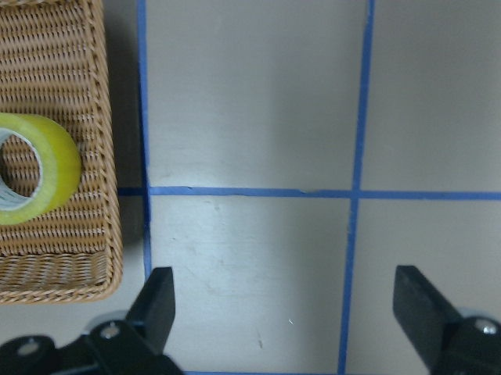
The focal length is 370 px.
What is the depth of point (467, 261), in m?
0.43
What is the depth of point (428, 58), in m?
0.39
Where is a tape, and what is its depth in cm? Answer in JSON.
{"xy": [55, 148], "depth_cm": 35.4}
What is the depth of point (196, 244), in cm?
42.8
